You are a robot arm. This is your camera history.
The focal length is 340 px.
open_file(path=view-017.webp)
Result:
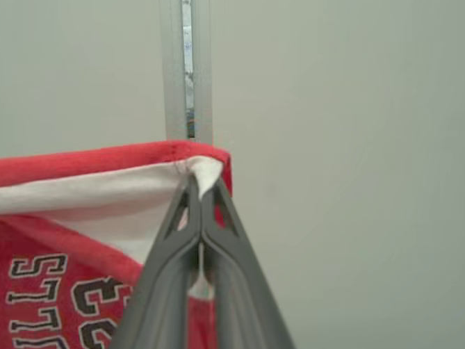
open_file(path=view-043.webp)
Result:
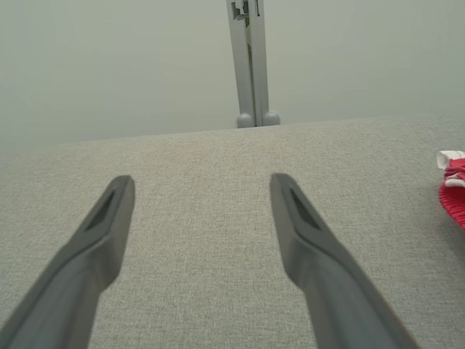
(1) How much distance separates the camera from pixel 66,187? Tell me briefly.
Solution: From the viewpoint of this photo, pixel 66,187 is 42.4cm away.
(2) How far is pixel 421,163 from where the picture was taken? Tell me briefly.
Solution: The distance from the camera to pixel 421,163 is 39.1cm.
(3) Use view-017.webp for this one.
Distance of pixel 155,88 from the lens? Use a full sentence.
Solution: Relative to the camera, pixel 155,88 sits at a depth of 55.4cm.
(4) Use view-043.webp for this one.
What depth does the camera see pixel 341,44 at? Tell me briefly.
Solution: The distance from the camera to pixel 341,44 is 75.7cm.
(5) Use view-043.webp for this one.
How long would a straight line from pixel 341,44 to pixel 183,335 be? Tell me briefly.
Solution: Straight-line distance, pixel 341,44 to pixel 183,335: 69.7cm.
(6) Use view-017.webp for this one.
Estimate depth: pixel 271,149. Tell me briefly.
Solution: The depth at pixel 271,149 is 58.9cm.
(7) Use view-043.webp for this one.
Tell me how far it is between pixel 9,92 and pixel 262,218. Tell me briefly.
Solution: Pixel 9,92 and pixel 262,218 sit about 89.0cm from each other.
